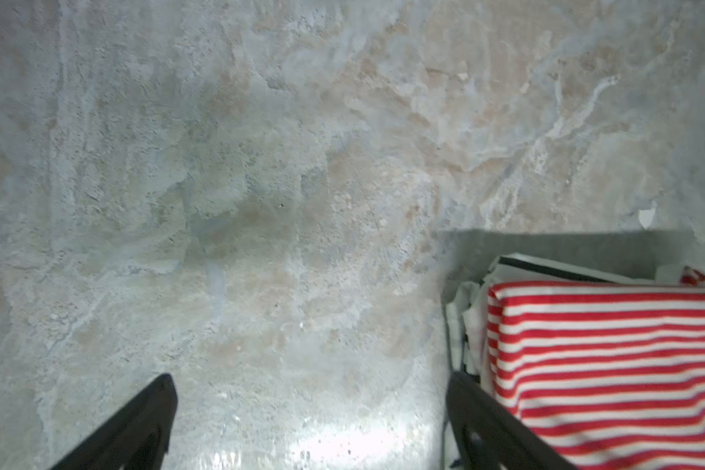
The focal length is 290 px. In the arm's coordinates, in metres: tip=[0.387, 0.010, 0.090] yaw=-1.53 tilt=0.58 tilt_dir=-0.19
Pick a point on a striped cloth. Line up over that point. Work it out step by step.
Striped cloth: pixel (607, 357)
Going straight down, the gripper lands at: (289, 320)
Error right in the picture ≈ 0.203 m
Error up in the picture ≈ -0.024 m
Picture right, in the arm's axes = (cos(yaw), sin(yaw)) = (cos(-1.53), sin(-1.53)) = (0.041, -0.999)
Picture up, in the arm's axes = (-sin(yaw), cos(yaw)) = (0.999, 0.041)
Move = error right × picture right + error up × picture up = 0.203 × (0.041, -0.999) + (-0.024) × (0.999, 0.041) = (-0.016, -0.204) m
Goal = tip + move = (0.387, 0.010) + (-0.016, -0.204) = (0.371, -0.194) m
Length of the move = √((-0.016)² + (-0.204)²) = 0.205 m
Lined up before the move (within 0.02 m)? 0.205 ≥ 0.02, so no
